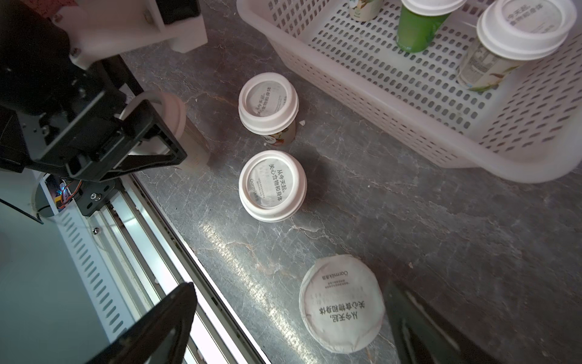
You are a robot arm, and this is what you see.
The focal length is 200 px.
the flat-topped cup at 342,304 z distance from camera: 18.0 centimetres
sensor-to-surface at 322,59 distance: 20.0 centimetres
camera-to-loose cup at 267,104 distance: 24.6 centimetres
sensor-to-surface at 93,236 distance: 31.5 centimetres
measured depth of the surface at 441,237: 23.5 centimetres
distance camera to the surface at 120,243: 30.5 centimetres
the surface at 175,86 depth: 37.1 centimetres
